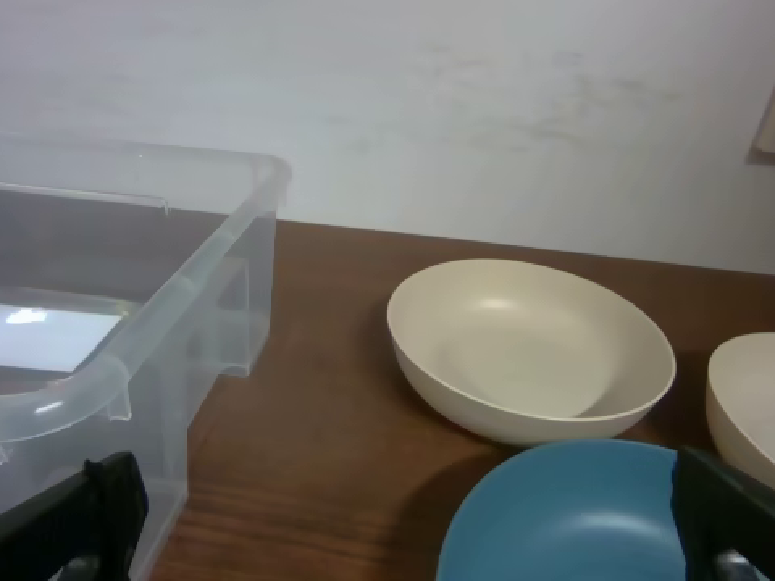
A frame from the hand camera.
Counting only the direction the gripper points, the container at [50, 231] is ahead of the jaw tips by 32.2 cm.
To bring the tool in line with the container at [50, 231], nudge it left.
